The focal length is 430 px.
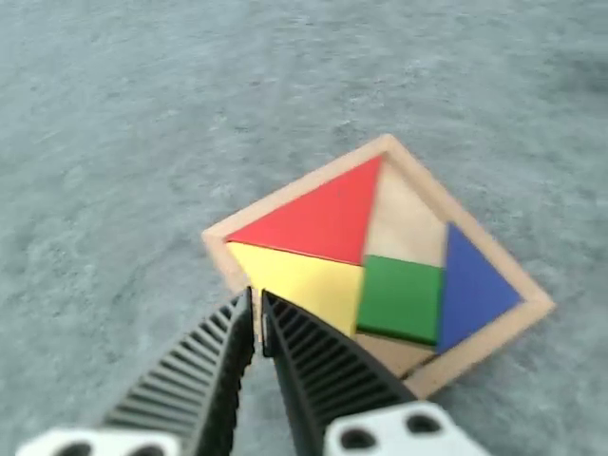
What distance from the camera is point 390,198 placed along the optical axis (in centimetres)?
23.0

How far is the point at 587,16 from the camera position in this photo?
28.9 centimetres

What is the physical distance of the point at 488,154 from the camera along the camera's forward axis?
24.2 centimetres

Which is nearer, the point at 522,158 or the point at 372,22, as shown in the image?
the point at 522,158

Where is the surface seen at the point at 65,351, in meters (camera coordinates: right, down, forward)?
(-0.115, 0.059, 0.207)

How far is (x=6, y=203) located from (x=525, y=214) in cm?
29.2

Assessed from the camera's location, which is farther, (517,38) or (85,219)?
(517,38)

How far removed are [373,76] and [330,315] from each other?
0.165m

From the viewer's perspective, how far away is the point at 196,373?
0.296 feet

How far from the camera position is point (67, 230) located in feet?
0.786

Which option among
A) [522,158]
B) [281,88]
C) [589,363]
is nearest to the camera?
[589,363]

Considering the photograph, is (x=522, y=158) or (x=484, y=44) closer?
(x=522, y=158)

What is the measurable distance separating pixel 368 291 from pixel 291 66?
6.71 inches

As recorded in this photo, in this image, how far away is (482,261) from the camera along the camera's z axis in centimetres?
20.2

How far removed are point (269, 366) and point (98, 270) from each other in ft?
0.346

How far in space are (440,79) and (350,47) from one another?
65 mm

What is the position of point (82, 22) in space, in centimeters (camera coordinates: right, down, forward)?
(-17.1, -16.1, 33.1)

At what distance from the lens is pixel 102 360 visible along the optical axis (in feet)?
0.667

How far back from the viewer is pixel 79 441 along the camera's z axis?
0.227 ft

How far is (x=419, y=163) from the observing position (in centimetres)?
23.4

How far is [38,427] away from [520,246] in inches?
9.50

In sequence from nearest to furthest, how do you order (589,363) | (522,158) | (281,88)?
(589,363) < (522,158) < (281,88)

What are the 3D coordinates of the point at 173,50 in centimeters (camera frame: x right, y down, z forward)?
(-9.2, -12.8, 30.6)
